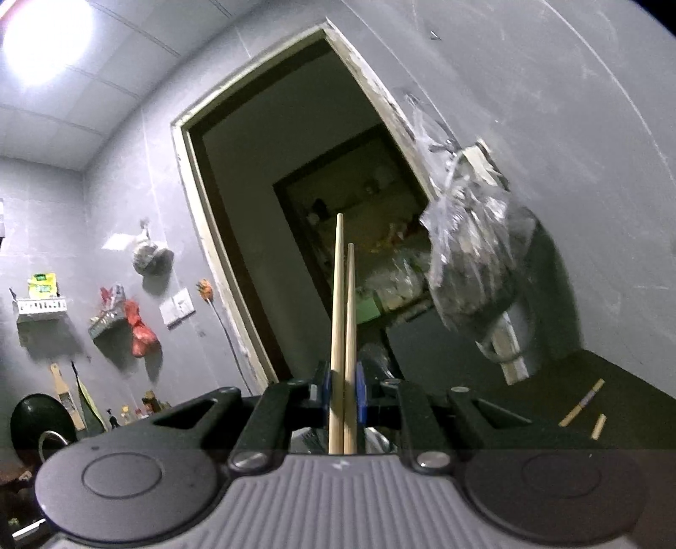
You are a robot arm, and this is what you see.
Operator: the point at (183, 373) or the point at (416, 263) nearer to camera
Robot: point at (183, 373)
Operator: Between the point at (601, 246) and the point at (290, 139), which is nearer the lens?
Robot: point at (601, 246)
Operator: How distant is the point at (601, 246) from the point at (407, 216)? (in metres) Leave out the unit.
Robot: 1.82
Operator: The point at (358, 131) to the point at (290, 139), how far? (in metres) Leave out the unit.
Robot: 0.52
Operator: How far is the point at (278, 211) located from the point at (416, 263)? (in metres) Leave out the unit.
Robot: 1.07
